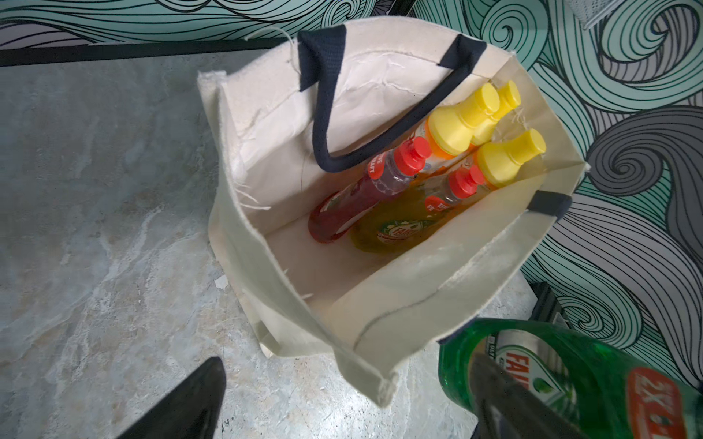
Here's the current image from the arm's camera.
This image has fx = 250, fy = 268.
Query: Checking: how far is the surface at 604,324 from my camera right now? Roughly is fine.
Result: 22 in
Query: Find the depth of the surface at 103,216. Roughly is fine.
Result: 11 in
Query: Compute the depth of the surface at 488,176 in camera coordinates. Roughly is fine.
Result: 11 in
Query: What distance is the surface at 459,310 from the camera at? Roughly is fine.
Result: 6 in
Query: Relative to the camera, is the surface at 334,423 nearer than the surface at 205,83? (Y/N)
Result: N
Query: how far is it the surface at 205,83 to the surface at 459,310
Roughly is fine.
Result: 7 in
